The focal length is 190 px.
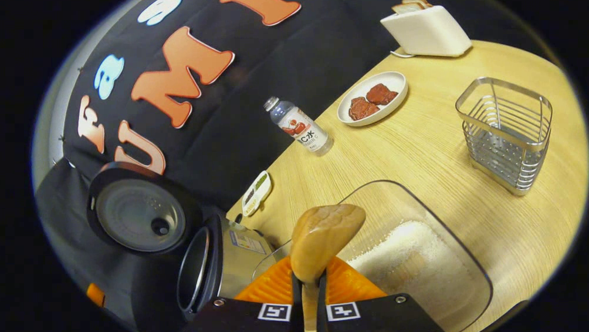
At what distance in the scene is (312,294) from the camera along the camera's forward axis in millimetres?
90

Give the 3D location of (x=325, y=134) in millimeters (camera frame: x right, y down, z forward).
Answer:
(70, -83, 424)

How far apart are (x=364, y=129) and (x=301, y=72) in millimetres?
333

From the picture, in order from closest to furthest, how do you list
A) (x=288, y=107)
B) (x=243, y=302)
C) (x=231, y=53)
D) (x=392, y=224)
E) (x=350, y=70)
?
(x=243, y=302) → (x=392, y=224) → (x=288, y=107) → (x=231, y=53) → (x=350, y=70)

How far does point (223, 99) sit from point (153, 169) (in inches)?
18.82

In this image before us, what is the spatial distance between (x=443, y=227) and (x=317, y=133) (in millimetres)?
326

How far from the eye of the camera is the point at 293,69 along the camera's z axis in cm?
54.0

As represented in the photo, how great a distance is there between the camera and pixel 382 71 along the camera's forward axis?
1.545 ft

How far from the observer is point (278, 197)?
0.51 metres

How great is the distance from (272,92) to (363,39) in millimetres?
393

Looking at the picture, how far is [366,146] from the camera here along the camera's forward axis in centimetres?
34.7

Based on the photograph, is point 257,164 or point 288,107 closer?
point 288,107

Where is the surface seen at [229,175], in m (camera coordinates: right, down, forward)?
(-0.276, 0.047, 0.759)

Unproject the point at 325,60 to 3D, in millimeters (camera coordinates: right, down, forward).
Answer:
(98, -398, 529)

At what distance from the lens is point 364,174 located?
0.31 meters

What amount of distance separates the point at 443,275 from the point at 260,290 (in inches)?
7.10

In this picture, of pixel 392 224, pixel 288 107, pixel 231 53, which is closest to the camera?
pixel 392 224

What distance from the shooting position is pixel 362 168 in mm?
320

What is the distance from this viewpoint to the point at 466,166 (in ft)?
0.53

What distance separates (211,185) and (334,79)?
68.4cm

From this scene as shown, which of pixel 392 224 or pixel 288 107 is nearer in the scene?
pixel 392 224

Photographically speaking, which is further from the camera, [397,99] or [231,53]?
[231,53]

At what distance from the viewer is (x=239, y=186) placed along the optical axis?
79.6 centimetres
